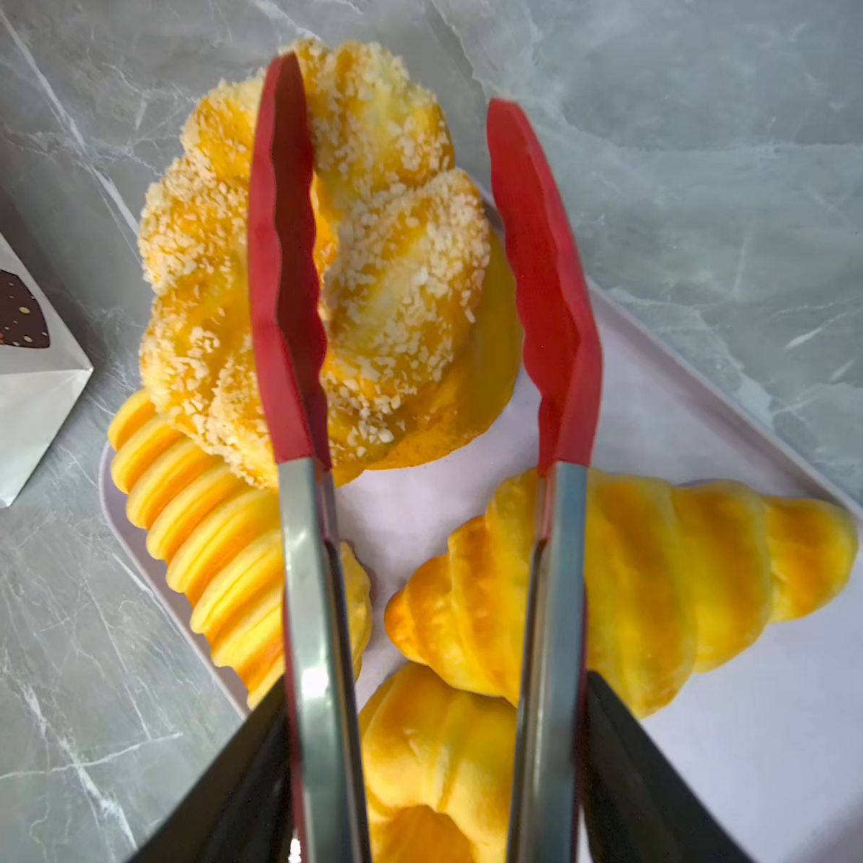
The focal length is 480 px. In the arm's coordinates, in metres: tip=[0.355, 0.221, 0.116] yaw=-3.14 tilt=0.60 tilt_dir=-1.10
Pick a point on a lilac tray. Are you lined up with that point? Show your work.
Lilac tray: pixel (849, 710)
Spot straight below the gripper: (498, 612)
Offset right in the picture ≈ 0.108 m
Offset up in the picture ≈ -0.032 m
Picture right, in the arm's axes = (cos(yaw), sin(yaw)) = (cos(-3.14), sin(-3.14)) = (-1.000, -0.002)
Picture up, in the arm's axes = (-sin(yaw), cos(yaw)) = (0.002, -1.000)
Move = offset right * picture right + offset up * picture up = 0.108 * (-1.000, -0.002) + (-0.032) * (0.002, -1.000) = (-0.108, 0.032) m
Goal = tip + move = (0.355, 0.221) + (-0.108, 0.032) = (0.247, 0.253) m
Length of the move = sqrt((-0.108)^2 + 0.032^2) = 0.113 m
Lined up (within 0.02 m)? 0.113 >= 0.02, so no
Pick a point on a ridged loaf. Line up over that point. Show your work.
Ridged loaf: pixel (206, 539)
Spot straight below the gripper: (498, 612)
Offset right in the picture ≈ -0.111 m
Offset up in the picture ≈ 0.014 m
Picture right, in the arm's axes = (cos(yaw), sin(yaw)) = (cos(-3.14), sin(-3.14)) = (-1.000, -0.002)
Picture up, in the arm's axes = (-sin(yaw), cos(yaw)) = (0.002, -1.000)
Move = offset right * picture right + offset up * picture up = -0.111 * (-1.000, -0.002) + 0.014 * (0.002, -1.000) = (0.111, -0.014) m
Goal = tip + move = (0.355, 0.221) + (0.111, -0.014) = (0.466, 0.207) m
Length of the move = sqrt(0.111^2 + (-0.014)^2) = 0.112 m
Already lined up (within 0.02 m)? 0.112 >= 0.02, so no
